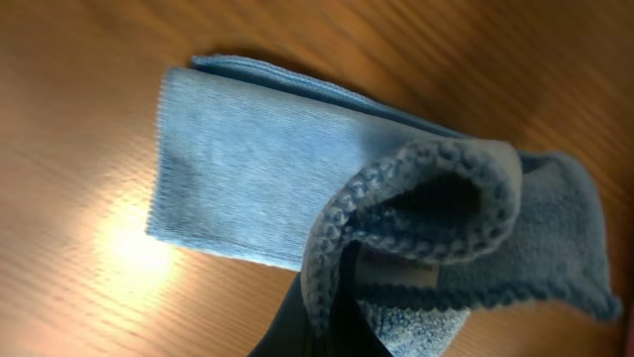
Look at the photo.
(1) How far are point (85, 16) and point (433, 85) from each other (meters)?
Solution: 0.179 m
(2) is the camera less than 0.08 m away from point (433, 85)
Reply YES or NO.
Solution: NO
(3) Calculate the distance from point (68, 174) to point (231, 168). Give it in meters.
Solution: 0.088 m
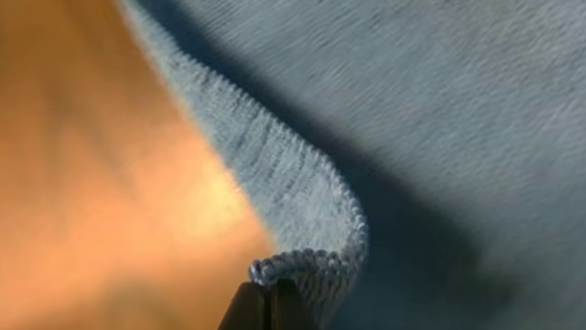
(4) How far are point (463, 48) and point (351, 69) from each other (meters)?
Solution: 0.033 m
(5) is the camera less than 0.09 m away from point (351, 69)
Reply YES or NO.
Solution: NO
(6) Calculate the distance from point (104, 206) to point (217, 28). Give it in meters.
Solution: 0.101 m
